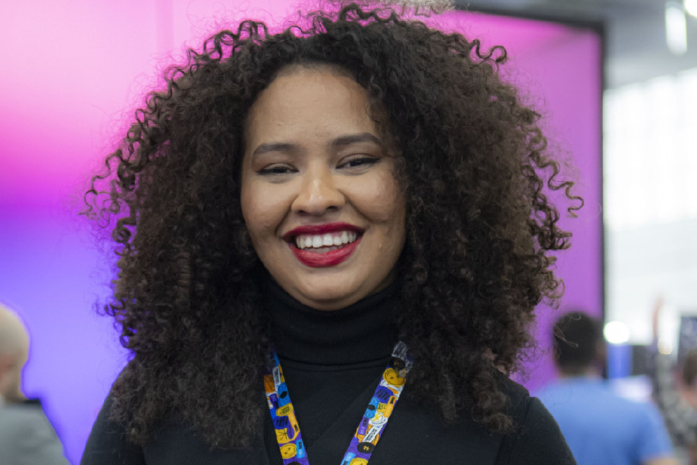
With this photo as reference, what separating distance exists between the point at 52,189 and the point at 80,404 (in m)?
0.97

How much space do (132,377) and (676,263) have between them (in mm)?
12913

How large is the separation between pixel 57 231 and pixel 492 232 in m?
2.46

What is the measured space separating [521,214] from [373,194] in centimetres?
39

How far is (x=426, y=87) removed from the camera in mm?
1605

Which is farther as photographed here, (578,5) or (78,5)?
(578,5)

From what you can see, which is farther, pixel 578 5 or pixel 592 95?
pixel 578 5

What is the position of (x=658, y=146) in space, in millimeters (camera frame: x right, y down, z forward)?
(4738, -1315, 12266)

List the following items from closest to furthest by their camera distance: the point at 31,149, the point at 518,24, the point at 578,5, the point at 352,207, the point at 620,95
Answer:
1. the point at 352,207
2. the point at 31,149
3. the point at 518,24
4. the point at 578,5
5. the point at 620,95

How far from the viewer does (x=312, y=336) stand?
5.21 feet

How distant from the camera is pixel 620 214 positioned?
13.2m

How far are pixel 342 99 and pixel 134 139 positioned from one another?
0.50 metres

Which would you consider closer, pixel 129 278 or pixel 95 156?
pixel 129 278

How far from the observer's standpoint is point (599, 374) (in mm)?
4062

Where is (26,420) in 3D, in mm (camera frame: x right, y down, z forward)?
(-879, 512, 2191)

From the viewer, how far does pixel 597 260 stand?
16.5ft

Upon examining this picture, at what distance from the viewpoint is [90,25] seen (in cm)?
361

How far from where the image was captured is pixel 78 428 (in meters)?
3.60

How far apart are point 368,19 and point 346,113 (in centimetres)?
28

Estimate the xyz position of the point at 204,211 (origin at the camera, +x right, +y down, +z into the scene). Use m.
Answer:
(-0.30, -0.04, 1.70)

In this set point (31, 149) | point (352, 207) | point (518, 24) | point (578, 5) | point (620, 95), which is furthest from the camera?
point (620, 95)

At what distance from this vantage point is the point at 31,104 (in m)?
3.49

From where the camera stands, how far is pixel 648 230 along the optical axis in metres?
13.0
